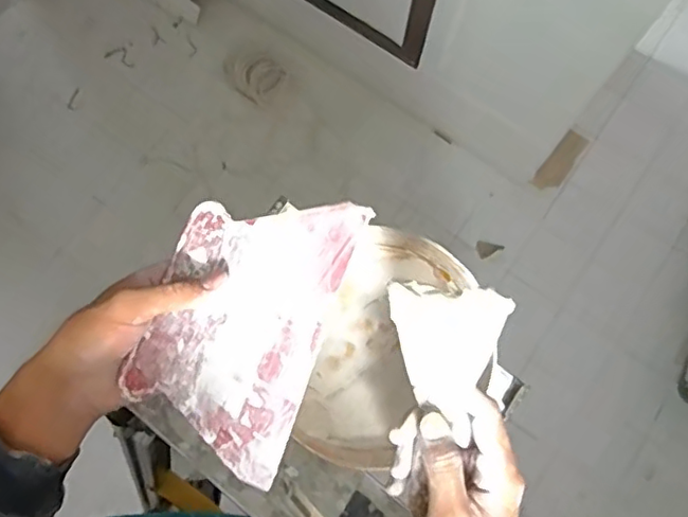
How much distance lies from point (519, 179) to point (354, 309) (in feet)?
7.63

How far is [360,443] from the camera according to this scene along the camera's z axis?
0.57 m

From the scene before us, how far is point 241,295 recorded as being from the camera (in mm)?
401

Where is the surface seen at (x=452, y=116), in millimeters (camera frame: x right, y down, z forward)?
(466, -613, 2741)

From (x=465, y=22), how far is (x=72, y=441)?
2.28 metres

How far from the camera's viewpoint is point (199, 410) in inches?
14.81

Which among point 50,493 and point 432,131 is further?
point 432,131

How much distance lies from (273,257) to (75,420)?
163 mm

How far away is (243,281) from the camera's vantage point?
1.326ft

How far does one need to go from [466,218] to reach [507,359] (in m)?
0.65

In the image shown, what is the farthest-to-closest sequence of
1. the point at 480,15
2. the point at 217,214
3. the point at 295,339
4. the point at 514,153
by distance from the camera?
the point at 514,153
the point at 480,15
the point at 217,214
the point at 295,339

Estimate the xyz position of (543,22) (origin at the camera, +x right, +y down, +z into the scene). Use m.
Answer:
(0.664, -0.785, 2.125)

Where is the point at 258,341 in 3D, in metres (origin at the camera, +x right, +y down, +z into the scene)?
(-0.052, 0.051, 0.386)

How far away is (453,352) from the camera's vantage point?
15.68 inches

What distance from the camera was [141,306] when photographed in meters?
0.39

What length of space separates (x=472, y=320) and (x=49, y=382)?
0.26m

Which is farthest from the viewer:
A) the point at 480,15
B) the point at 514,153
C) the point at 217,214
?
the point at 514,153

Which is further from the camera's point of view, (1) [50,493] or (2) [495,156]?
(2) [495,156]

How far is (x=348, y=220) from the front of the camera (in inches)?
15.78

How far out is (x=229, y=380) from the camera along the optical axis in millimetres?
380

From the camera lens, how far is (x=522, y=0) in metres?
2.11

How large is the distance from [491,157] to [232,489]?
2379 millimetres

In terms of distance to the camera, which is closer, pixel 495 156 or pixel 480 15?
pixel 480 15
